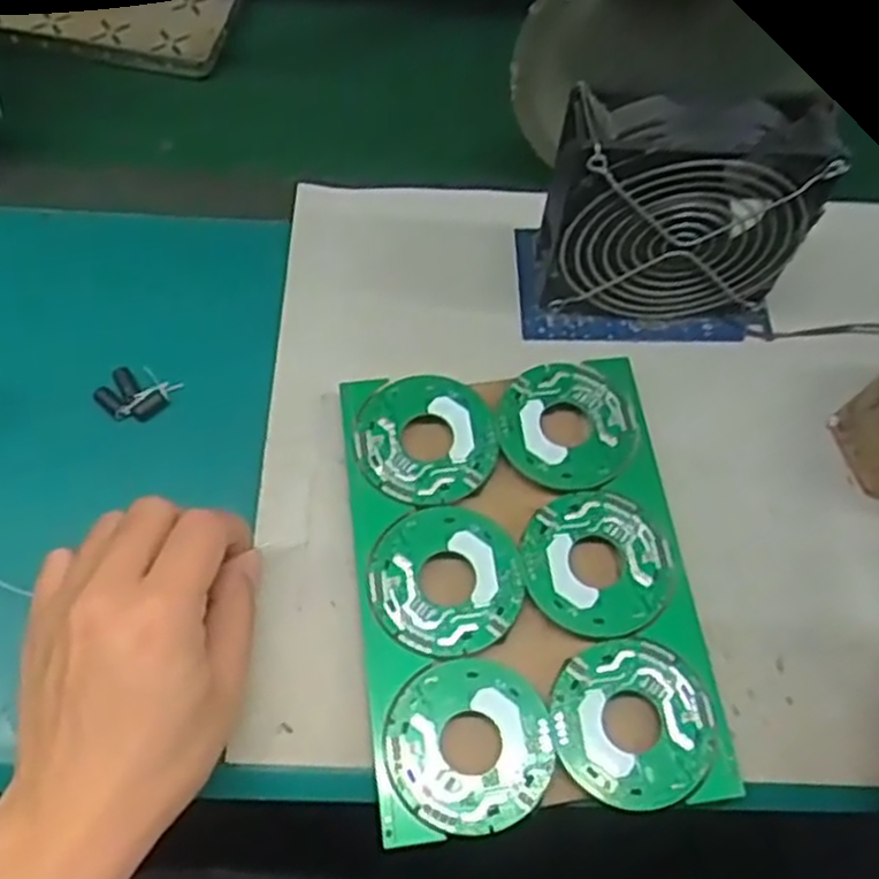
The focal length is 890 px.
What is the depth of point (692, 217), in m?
0.413
